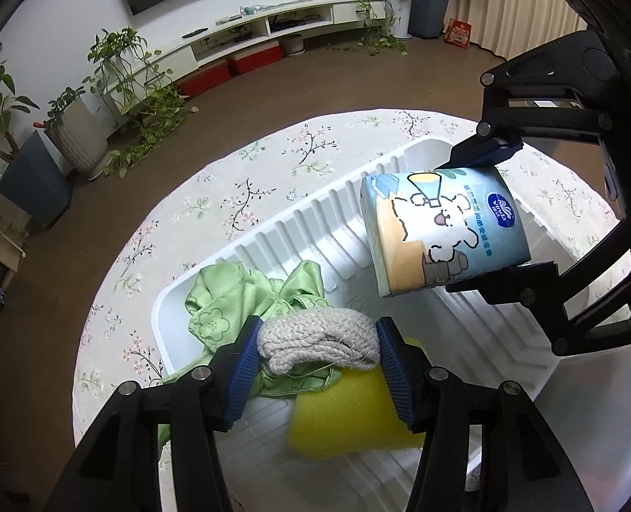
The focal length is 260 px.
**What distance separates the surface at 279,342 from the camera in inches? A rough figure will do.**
Around 4 inches.

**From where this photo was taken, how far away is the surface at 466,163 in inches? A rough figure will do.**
I'd say 4 inches.

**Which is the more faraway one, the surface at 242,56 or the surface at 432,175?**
The more distant is the surface at 242,56.

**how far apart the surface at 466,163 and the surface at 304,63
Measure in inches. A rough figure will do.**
About 68 inches, straight-line.

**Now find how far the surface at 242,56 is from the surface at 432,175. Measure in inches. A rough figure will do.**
About 69 inches.

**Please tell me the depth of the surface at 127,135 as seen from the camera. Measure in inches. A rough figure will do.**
It's about 46 inches away.

